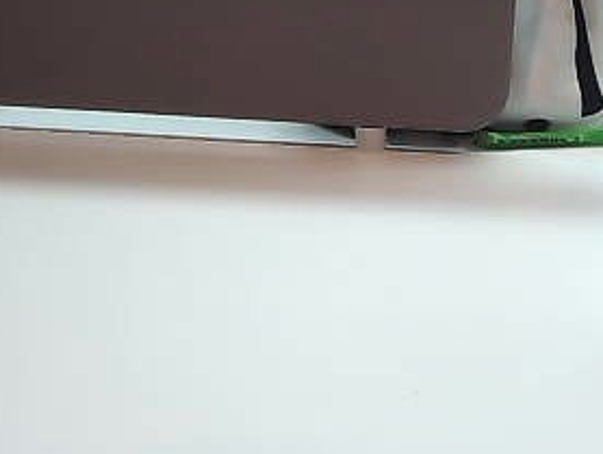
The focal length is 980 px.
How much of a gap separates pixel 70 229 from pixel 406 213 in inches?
8.02

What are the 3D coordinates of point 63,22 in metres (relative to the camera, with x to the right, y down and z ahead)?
(-0.169, -0.146, 0.716)

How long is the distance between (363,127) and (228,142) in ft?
0.343

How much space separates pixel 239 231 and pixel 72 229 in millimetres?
99

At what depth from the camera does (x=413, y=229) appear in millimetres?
601

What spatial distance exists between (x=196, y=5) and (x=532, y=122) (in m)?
0.269

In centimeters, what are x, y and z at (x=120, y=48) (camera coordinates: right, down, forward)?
(-13.0, -12.8, 71.7)

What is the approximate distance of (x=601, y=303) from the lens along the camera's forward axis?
51.6cm

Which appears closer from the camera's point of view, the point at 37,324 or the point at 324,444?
the point at 324,444

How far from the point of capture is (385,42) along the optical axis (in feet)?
2.231

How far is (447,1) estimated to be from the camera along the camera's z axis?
65.8 cm

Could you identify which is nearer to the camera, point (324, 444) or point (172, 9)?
point (324, 444)

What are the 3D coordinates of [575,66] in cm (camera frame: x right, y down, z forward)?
(21.1, -12.3, 73.8)

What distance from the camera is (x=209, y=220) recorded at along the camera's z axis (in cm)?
61.5

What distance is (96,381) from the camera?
462mm

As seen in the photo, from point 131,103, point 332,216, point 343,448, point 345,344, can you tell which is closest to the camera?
point 343,448

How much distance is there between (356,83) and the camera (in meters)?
0.697

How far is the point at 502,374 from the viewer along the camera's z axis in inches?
17.98

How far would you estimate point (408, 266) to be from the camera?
1.824ft

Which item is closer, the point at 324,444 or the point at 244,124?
the point at 324,444

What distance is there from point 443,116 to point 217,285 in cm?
24.1

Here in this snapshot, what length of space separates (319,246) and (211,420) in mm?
171

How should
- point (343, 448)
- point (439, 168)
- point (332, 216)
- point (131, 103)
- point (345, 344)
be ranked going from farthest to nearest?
point (131, 103) → point (439, 168) → point (332, 216) → point (345, 344) → point (343, 448)
